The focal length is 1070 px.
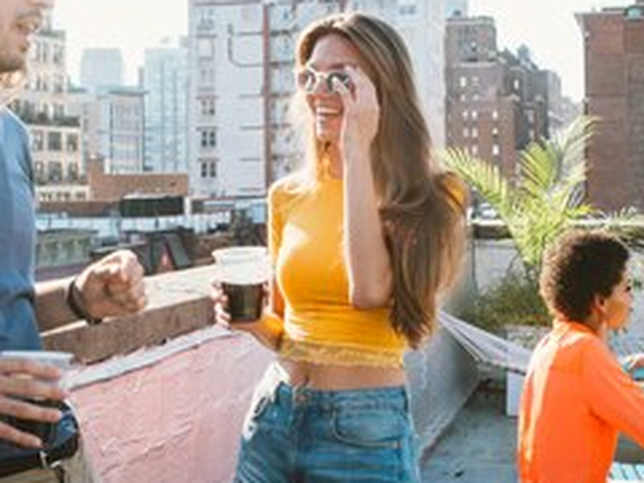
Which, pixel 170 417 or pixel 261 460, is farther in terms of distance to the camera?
pixel 170 417

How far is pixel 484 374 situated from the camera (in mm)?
8786

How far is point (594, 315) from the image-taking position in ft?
11.0

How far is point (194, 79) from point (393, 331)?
6779cm

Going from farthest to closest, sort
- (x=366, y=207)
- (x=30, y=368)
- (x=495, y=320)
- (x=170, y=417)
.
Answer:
(x=495, y=320) > (x=170, y=417) > (x=366, y=207) > (x=30, y=368)

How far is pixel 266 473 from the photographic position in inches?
94.7

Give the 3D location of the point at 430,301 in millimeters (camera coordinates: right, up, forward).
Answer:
(239, -131, 2364)

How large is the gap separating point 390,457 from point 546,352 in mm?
1208

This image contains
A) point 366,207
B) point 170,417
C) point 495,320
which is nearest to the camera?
point 366,207

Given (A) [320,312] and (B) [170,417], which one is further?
(B) [170,417]

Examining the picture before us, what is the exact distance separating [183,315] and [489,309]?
5547 millimetres

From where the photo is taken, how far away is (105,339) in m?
2.76

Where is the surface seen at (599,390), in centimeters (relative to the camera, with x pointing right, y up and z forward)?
(84, -45, 325)

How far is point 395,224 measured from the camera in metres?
2.33

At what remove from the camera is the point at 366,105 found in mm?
2298

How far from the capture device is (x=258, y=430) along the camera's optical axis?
2.45 metres

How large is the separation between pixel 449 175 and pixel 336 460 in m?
0.69

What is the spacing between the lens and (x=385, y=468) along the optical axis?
2.31 m

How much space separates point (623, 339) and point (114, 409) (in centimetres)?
662

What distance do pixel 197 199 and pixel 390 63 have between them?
204 ft

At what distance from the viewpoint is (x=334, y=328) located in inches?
93.8

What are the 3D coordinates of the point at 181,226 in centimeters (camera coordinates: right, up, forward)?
(-655, 72, 5013)

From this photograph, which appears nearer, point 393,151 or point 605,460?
point 393,151
